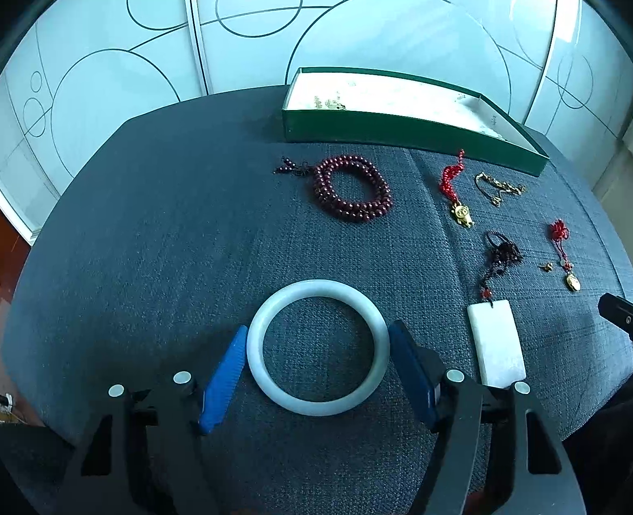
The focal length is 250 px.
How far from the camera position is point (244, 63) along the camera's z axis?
1.116ft

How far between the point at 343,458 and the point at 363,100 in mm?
383

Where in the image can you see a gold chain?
(499, 189)

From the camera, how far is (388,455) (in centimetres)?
8.5

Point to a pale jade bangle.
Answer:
(318, 402)

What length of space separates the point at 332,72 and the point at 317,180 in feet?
0.926

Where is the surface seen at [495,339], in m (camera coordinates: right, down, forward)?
(0.104, 0.047, 0.111)

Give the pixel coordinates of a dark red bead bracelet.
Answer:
[353, 189]

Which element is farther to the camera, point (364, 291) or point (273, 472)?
point (364, 291)

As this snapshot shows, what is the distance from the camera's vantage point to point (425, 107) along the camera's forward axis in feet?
0.983

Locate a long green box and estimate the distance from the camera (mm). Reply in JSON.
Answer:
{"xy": [397, 128], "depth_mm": 204}

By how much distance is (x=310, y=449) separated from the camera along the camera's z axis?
3.51 inches

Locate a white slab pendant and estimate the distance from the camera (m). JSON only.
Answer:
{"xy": [497, 345], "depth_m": 0.109}

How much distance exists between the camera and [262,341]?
0.116m

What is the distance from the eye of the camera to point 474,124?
282 mm

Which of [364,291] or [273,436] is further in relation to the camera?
[364,291]

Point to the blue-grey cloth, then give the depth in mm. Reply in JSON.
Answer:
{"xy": [174, 256], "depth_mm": 152}

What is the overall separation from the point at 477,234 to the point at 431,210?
0.134ft

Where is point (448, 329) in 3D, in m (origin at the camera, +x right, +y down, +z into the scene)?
(0.074, 0.040, 0.121)

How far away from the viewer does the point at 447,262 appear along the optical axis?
0.145 meters

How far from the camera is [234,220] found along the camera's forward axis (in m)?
0.168

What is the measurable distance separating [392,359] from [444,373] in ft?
0.125

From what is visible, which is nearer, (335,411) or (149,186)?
(335,411)
